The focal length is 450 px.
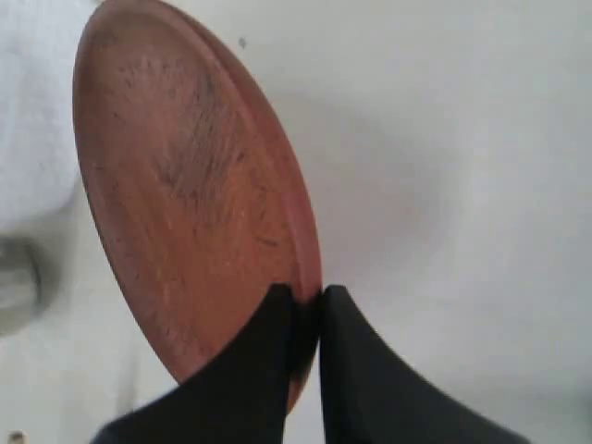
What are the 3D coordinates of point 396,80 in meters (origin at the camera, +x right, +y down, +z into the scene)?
(0.045, -0.054, 0.201)

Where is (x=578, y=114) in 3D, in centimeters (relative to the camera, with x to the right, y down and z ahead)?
(10.9, -3.5, 17.8)

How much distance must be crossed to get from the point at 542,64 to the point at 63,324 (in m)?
0.286

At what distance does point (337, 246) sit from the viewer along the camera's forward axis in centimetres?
21.6

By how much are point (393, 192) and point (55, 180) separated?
0.565 feet

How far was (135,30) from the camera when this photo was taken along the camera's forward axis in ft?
0.432

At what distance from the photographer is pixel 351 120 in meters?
0.209

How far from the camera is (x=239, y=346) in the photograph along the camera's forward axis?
0.084 m

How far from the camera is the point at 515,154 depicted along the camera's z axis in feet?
0.612

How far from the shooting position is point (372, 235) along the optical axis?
0.688ft

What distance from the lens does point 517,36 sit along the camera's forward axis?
18.4cm

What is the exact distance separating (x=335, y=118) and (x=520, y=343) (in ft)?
0.408

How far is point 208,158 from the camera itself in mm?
138

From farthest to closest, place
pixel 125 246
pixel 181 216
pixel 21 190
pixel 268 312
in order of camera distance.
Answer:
pixel 21 190
pixel 125 246
pixel 181 216
pixel 268 312

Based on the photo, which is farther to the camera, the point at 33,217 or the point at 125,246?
the point at 33,217

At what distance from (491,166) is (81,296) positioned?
232mm

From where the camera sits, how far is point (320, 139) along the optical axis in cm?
21.5

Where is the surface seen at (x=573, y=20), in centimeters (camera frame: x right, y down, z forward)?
(10.7, -7.1, 17.7)

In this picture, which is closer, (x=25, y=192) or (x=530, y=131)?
(x=530, y=131)

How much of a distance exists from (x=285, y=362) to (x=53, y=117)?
197mm

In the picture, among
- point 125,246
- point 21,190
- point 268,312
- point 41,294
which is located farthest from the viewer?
point 41,294

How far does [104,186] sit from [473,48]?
6.32 inches

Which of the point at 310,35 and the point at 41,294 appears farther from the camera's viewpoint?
the point at 41,294
